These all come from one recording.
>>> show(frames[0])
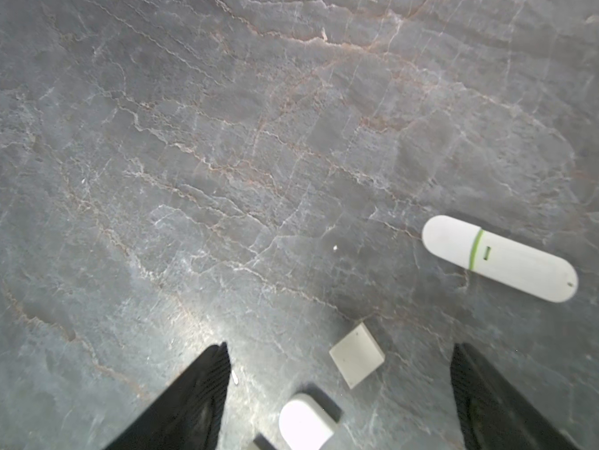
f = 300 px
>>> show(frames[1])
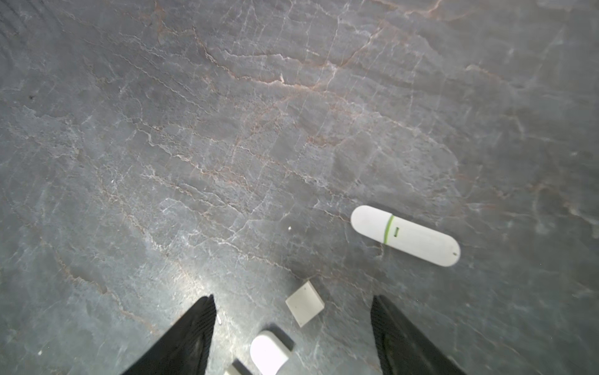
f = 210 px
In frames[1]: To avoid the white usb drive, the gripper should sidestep left.
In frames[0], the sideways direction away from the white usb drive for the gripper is left.
